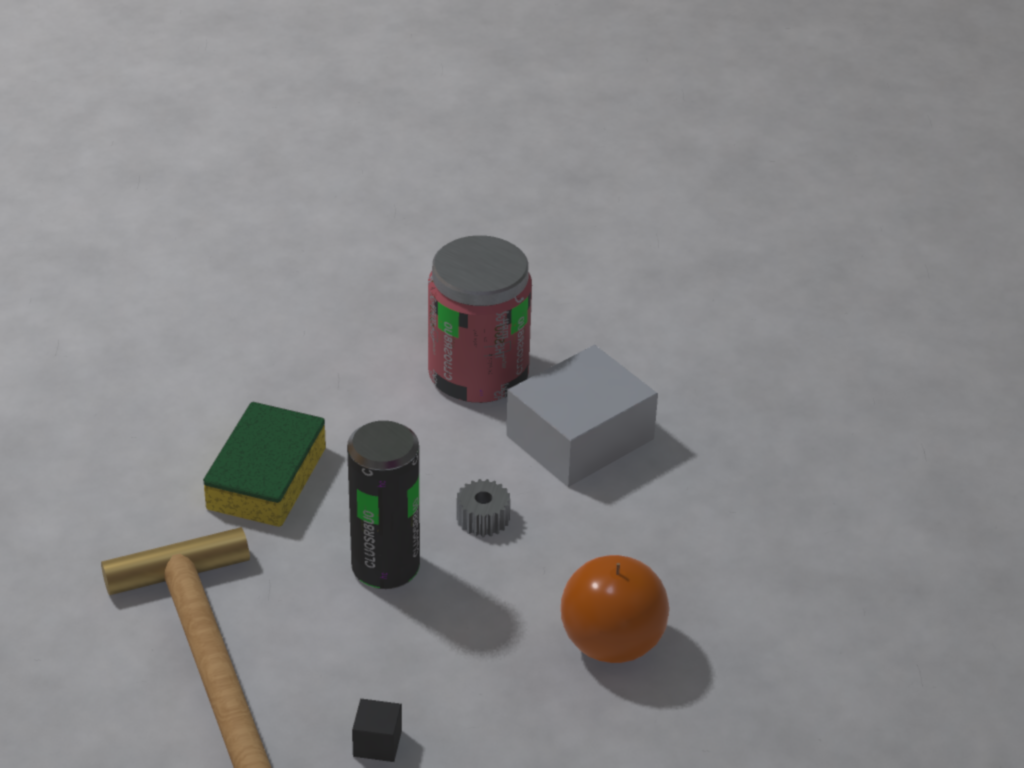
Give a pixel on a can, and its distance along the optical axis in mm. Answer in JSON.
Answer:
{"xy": [384, 504], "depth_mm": 1601}

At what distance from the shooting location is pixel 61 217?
201.4 cm

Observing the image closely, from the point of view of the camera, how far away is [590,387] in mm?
1771

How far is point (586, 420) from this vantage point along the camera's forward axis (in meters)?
1.740

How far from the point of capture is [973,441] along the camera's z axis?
181.0cm

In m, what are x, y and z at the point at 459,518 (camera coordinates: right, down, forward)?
(-0.042, 0.106, 1.715)

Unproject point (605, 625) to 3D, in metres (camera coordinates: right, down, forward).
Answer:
(0.068, 0.175, 1.568)

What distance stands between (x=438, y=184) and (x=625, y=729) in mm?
684

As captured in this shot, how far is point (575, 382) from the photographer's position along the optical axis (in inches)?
69.89

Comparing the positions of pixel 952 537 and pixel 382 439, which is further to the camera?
pixel 952 537

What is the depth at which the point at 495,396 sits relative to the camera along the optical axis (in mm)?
1823

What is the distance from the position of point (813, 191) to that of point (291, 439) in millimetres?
616

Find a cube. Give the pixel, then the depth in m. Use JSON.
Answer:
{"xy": [377, 730], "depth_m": 1.522}

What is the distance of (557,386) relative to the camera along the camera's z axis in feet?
5.810

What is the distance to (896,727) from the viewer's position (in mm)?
1574

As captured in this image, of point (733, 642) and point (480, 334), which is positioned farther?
point (480, 334)

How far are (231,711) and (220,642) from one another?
0.070 metres

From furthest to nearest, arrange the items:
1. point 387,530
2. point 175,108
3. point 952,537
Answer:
point 175,108
point 952,537
point 387,530

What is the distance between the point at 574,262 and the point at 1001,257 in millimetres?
396
